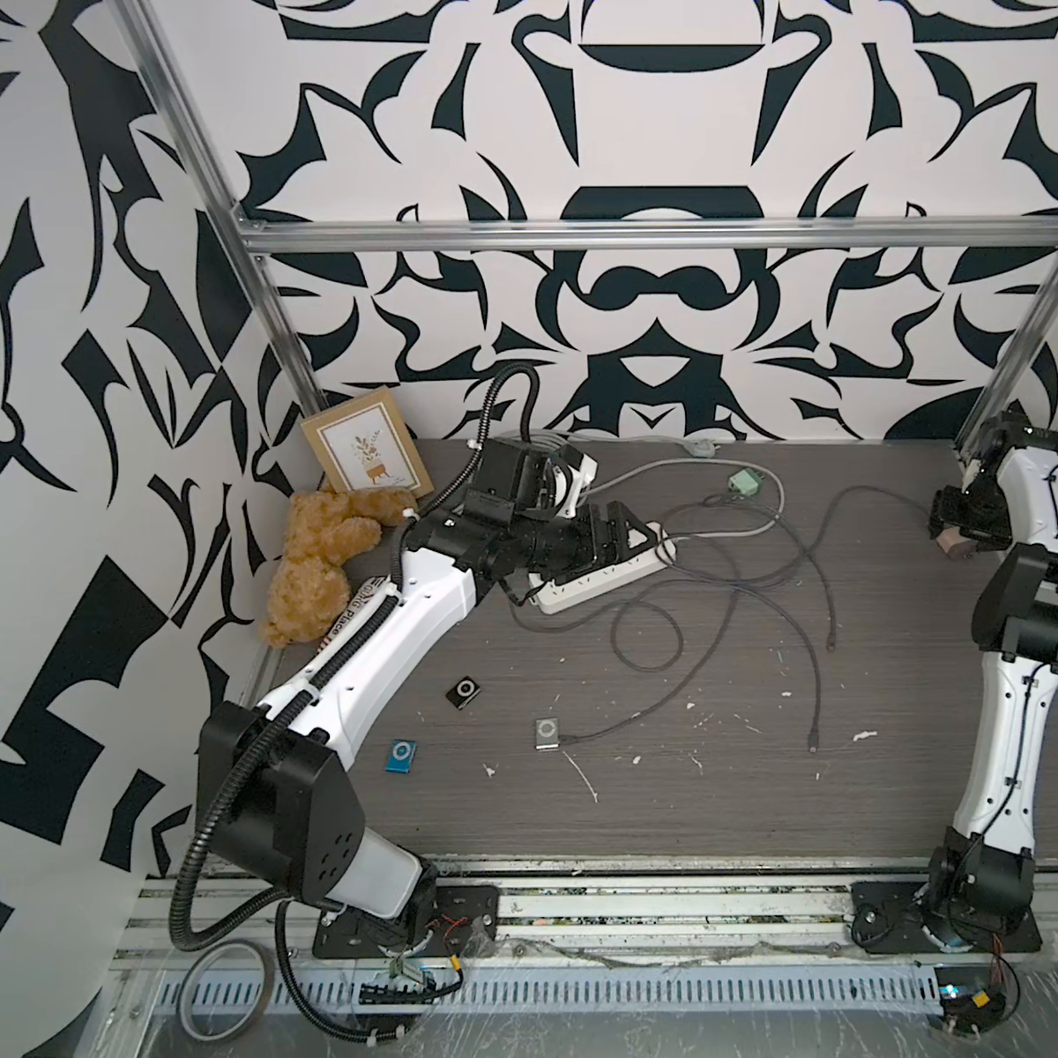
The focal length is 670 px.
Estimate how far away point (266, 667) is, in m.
1.001
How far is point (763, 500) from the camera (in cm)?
115.4
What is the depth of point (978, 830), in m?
0.672
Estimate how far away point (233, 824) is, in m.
0.436
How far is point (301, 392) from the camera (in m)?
1.129
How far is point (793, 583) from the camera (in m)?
1.039
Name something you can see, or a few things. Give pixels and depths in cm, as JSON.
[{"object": "dark usb cable yellow charger", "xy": [742, 585], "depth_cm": 103.0}, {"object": "black mp3 player", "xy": [465, 690], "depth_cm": 91.8}, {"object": "tan teddy bear", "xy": [326, 530], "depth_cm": 98.8}, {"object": "framed plant picture", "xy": [363, 443], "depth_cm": 107.0}, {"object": "blue mp3 player", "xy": [401, 754], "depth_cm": 86.7}]
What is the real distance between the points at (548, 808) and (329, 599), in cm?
41.4
